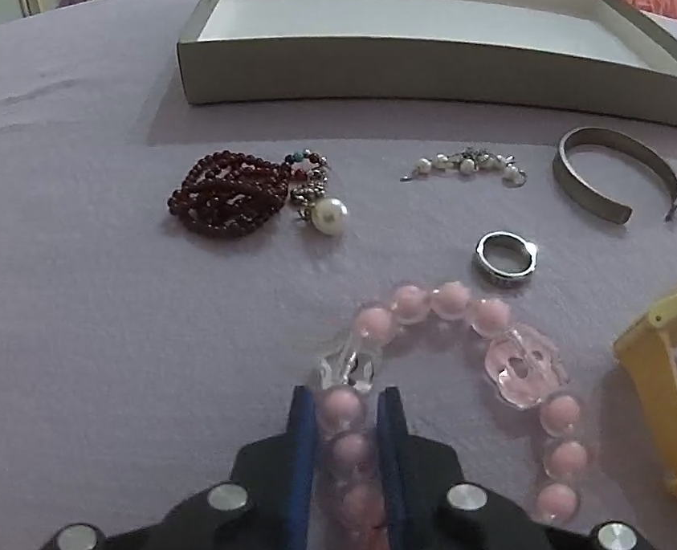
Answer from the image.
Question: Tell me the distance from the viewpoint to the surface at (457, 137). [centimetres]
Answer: about 21.8cm

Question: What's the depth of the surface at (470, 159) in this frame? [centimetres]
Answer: about 20.3cm

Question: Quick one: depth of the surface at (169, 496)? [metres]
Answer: about 0.114m

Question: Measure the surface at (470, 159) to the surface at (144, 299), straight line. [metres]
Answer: about 0.142m

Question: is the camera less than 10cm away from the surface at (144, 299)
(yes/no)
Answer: no

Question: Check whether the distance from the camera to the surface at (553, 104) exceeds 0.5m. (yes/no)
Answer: no

